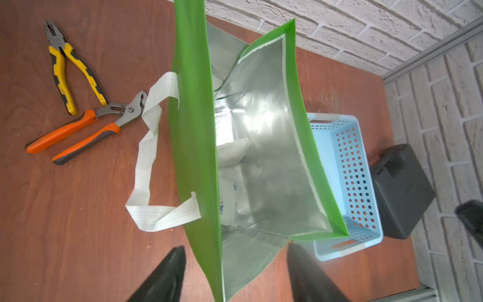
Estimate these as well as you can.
| fingertip plane to the bag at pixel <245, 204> | 23 centimeters. |
| the white strap at pixel <153, 218> camera depth | 17 centimeters. |
| the bag lateral displacement from the fingertips | Right 2 centimeters. |
| the white strap at pixel <153, 218> lateral displacement from the fingertips | Left 9 centimeters. |
